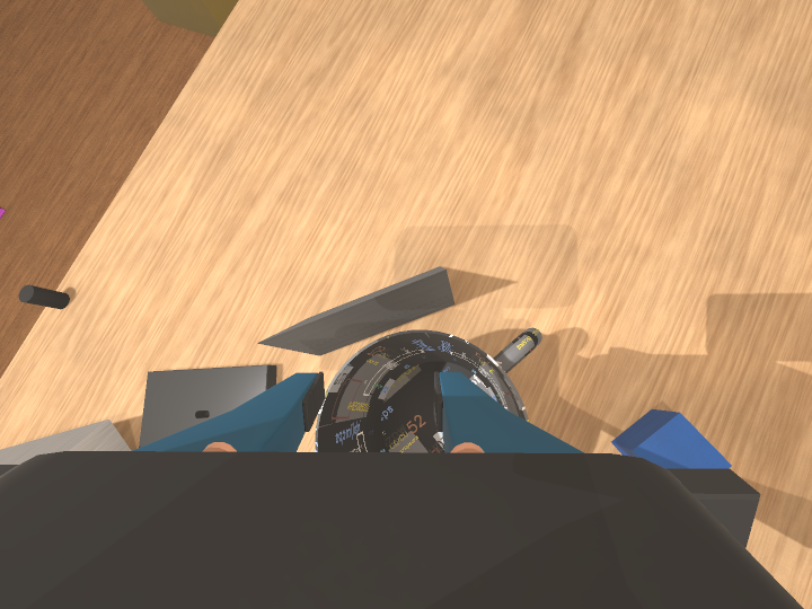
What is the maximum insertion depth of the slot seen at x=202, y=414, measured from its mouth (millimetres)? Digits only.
10
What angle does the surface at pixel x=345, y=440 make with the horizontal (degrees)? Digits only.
86
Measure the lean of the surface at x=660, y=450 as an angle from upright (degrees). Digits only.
90
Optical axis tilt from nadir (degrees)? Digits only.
17
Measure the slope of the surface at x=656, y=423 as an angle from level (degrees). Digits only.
89
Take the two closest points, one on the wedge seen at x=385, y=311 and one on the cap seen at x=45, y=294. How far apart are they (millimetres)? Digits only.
242
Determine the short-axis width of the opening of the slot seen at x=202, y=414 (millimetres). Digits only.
6
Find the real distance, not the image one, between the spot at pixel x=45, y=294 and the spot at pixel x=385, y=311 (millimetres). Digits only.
319
